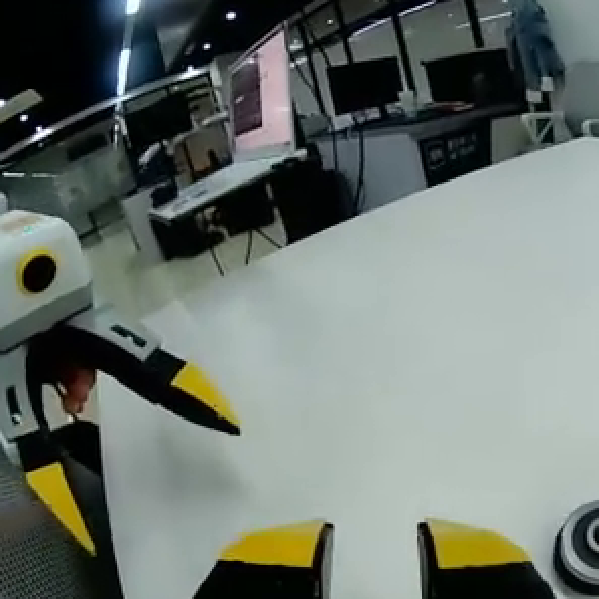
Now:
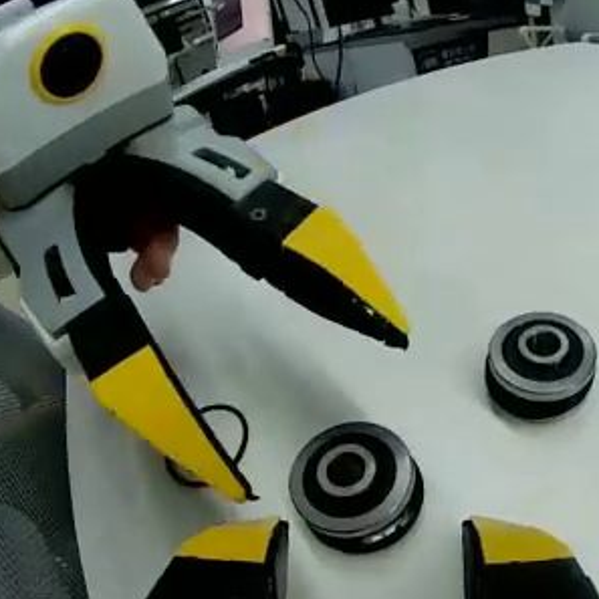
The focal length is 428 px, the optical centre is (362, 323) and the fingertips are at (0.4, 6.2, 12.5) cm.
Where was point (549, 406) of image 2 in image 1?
out of view
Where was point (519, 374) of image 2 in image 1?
[585, 563]
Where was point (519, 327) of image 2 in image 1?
[585, 517]
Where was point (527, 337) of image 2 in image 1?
[594, 529]
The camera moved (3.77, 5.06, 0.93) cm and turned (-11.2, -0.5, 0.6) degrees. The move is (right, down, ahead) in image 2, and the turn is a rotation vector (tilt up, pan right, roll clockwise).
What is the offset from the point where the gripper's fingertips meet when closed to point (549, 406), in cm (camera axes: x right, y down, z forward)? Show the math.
Match in image 1: out of view, so can't triangulate
Estimated depth ≈ 13.7 cm
Right of the camera ≈ 6.5 cm
Down from the camera ≈ 2.9 cm
From the fingertips = (right, down, depth) - fingertips = (6.5, 2.9, 13.7) - (0.4, 6.2, 12.5) = (6.1, -3.3, 1.2) cm
Between the fingers? no
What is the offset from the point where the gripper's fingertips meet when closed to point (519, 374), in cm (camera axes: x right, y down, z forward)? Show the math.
Match in image 1: (585, 563)
Lens distortion: too large to triangulate
Estimated depth ≈ 14.3 cm
Right of the camera ≈ 5.5 cm
Down from the camera ≈ 1.8 cm
From the fingertips = (right, down, depth) - fingertips = (5.5, 1.8, 14.3) - (0.4, 6.2, 12.5) = (5.1, -4.4, 1.8) cm
Between the fingers? no
